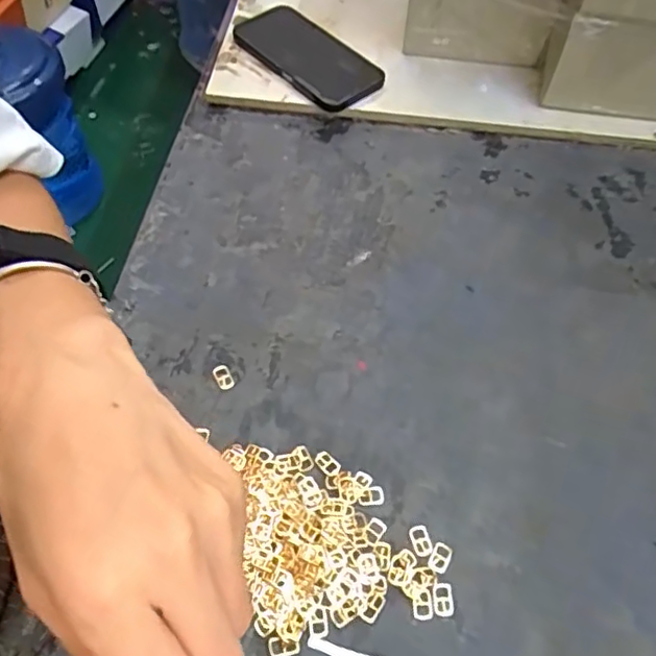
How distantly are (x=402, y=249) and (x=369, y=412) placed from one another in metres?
0.161

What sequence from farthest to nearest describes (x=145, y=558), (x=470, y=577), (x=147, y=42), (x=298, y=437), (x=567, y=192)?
(x=147, y=42) > (x=567, y=192) > (x=298, y=437) > (x=470, y=577) > (x=145, y=558)

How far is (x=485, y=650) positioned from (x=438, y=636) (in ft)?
0.095

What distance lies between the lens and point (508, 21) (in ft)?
1.994

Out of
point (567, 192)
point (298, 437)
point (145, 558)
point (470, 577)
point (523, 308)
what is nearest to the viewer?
point (145, 558)

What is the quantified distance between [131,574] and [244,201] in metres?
0.441

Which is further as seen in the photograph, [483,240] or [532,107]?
[532,107]

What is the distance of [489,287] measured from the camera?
53.1 centimetres

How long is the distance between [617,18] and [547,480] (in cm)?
39.2

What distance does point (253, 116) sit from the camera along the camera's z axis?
2.089 feet

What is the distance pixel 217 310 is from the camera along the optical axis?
505 mm

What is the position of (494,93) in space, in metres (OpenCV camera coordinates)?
(0.169, -0.238, 0.642)

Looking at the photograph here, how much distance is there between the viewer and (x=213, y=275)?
0.524 m

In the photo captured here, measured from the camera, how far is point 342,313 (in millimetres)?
509

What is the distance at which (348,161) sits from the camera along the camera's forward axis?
0.610 m

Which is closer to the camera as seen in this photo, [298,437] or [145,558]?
[145,558]

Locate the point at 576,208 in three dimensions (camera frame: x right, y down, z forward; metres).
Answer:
(0.225, -0.109, 0.577)

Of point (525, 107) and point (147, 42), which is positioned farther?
point (147, 42)

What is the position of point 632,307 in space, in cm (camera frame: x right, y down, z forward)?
(25.0, -1.7, 52.5)

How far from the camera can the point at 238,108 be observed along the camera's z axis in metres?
0.639

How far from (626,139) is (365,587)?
1.593 ft

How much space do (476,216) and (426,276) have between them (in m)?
0.087

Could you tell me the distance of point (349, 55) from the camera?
65.3 centimetres
